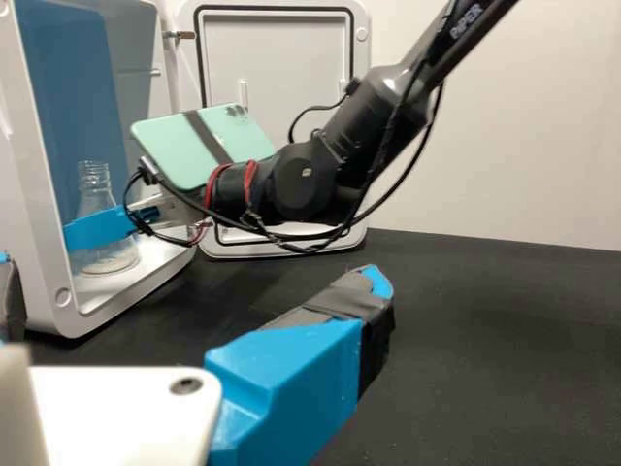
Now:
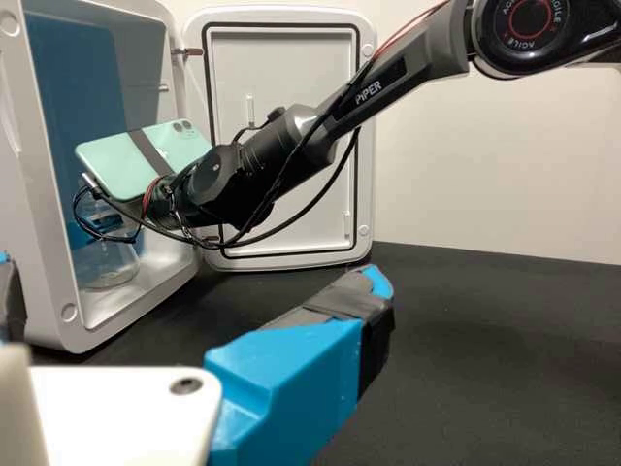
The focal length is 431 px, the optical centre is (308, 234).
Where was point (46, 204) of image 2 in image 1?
[38, 188]
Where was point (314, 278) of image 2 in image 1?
[308, 265]
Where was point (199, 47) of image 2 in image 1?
[191, 30]
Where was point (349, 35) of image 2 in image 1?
[343, 19]
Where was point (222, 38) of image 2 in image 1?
[214, 21]
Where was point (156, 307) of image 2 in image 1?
[151, 293]
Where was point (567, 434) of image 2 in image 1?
[557, 412]
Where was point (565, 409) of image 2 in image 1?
[555, 388]
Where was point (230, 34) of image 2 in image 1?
[222, 17]
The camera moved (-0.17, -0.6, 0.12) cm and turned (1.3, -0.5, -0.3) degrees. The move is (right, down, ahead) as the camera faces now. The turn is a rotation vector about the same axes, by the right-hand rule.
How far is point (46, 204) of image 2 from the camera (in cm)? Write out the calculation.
In image 1: (38, 188)
Lens distortion: small
With the camera's turn undone = (38, 188) rotated by (-1.3, 0.5, 0.3) degrees = (44, 197)
Disparity in y = 197 - 204 = -7 px, too small to triangulate
Depth by eye: about 40.1 cm
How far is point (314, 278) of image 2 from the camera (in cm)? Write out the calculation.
In image 1: (308, 265)
Lens distortion: small
With the camera's turn undone = (308, 265) rotated by (-1.3, 0.5, 0.3) degrees = (312, 275)
Disparity in y = 275 - 278 = -3 px, too small to triangulate
Depth by eye: about 65.4 cm
